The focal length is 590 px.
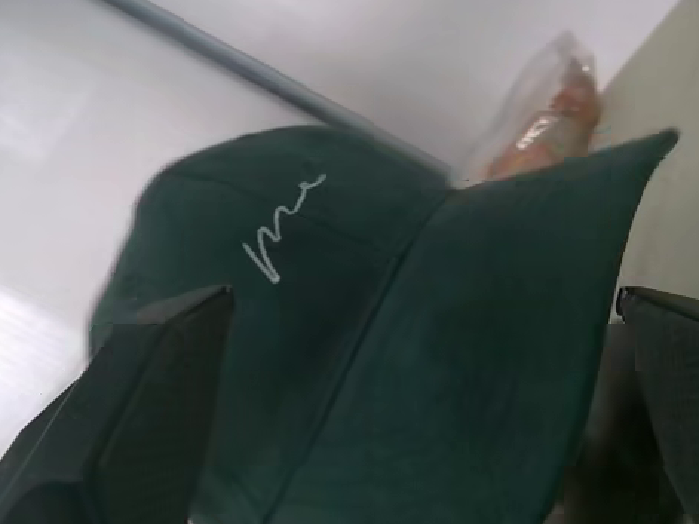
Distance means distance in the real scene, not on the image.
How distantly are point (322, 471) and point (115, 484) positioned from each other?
0.318 ft

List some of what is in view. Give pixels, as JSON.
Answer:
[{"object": "brim", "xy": [491, 370]}]

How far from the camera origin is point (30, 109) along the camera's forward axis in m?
0.825

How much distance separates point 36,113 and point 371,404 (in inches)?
33.08

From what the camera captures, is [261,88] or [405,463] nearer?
[405,463]

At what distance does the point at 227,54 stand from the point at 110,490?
0.876 meters

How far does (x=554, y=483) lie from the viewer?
111 millimetres

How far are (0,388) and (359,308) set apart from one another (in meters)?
0.712

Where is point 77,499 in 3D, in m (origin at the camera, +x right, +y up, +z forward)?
(-0.027, -0.024, 0.060)

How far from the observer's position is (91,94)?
83.9 cm

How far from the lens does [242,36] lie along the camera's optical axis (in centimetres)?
90.1

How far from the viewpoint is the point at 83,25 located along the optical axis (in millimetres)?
864

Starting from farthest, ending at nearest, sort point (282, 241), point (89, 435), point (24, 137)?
point (24, 137) > point (282, 241) > point (89, 435)

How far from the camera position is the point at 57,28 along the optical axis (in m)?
0.858

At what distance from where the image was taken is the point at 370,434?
149 millimetres

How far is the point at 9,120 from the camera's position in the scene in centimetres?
81.8

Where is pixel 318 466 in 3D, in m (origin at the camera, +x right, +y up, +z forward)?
(-0.008, -0.054, 0.155)

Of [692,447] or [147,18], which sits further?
[147,18]
